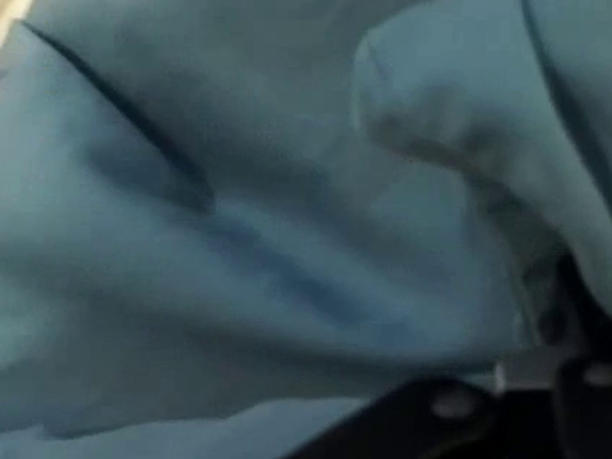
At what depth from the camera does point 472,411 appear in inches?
4.68

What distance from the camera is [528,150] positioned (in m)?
0.131

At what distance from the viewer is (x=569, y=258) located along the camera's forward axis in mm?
143

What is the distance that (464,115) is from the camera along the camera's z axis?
0.131 meters

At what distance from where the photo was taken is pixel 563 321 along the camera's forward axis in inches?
5.82

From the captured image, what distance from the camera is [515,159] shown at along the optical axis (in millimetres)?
132
